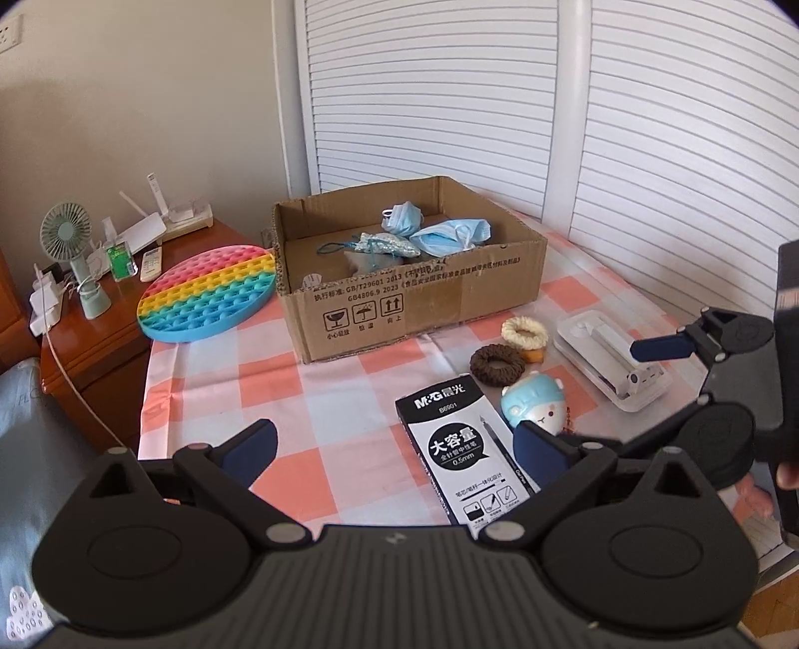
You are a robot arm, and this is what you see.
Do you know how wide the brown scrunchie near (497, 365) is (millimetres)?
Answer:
48
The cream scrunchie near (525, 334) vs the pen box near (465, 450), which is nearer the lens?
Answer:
pen box
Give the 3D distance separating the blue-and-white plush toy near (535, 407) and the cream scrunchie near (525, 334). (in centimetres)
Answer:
13
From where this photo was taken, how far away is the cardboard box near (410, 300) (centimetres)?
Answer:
32
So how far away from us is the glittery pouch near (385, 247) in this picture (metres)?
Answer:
0.40
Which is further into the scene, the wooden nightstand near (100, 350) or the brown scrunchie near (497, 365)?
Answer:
wooden nightstand
